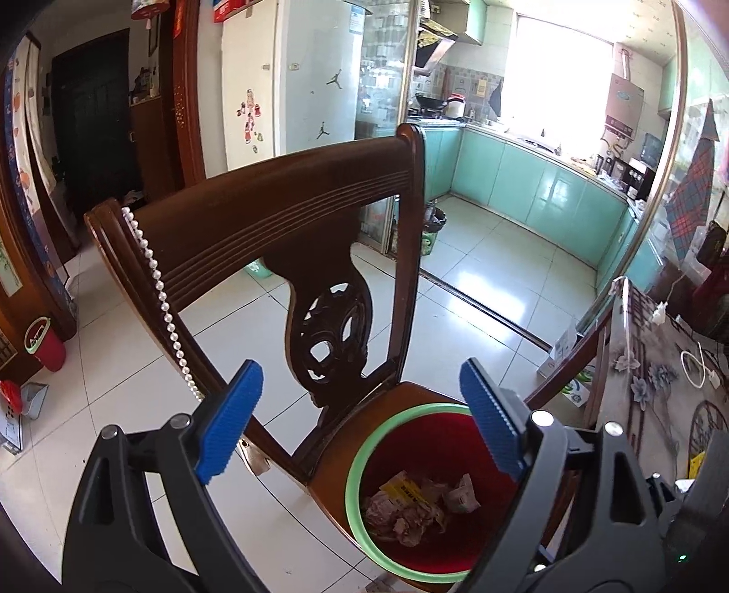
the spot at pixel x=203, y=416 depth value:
7 centimetres
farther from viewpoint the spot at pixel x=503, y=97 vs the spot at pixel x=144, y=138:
the spot at pixel x=503, y=97
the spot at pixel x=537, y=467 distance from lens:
5 centimetres
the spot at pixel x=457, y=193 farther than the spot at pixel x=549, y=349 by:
136 centimetres
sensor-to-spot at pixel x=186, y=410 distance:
91 centimetres
